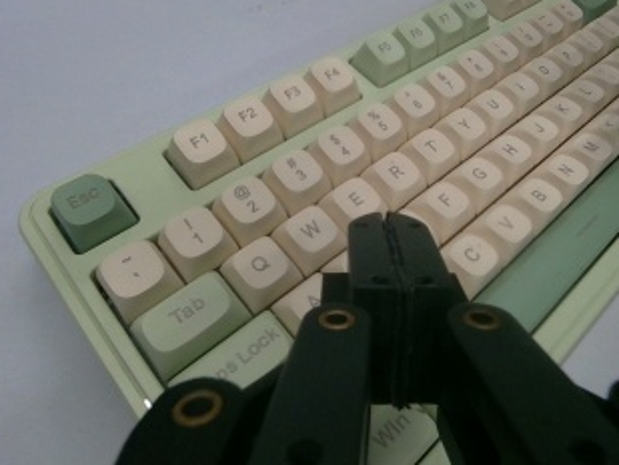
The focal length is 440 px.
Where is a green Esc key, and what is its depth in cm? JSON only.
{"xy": [93, 211], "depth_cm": 12.3}
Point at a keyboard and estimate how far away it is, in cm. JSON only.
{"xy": [469, 123], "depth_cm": 16.6}
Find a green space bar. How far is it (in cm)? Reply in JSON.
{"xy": [527, 289], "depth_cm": 13.3}
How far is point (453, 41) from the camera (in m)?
0.194
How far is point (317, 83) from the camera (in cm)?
16.2
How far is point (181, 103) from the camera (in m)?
0.204
